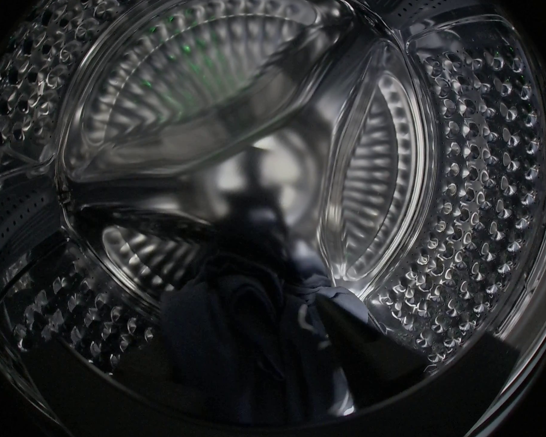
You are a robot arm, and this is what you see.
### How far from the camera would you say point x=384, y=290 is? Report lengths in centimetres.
21.5 centimetres, roughly.

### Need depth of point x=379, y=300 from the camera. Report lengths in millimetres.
Estimated at 217 millimetres.

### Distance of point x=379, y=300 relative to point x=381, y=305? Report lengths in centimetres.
It comes to 1.1 centimetres.

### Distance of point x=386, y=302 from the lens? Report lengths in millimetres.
206 millimetres from the camera.

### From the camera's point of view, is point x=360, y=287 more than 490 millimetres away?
no

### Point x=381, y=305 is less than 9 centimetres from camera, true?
no

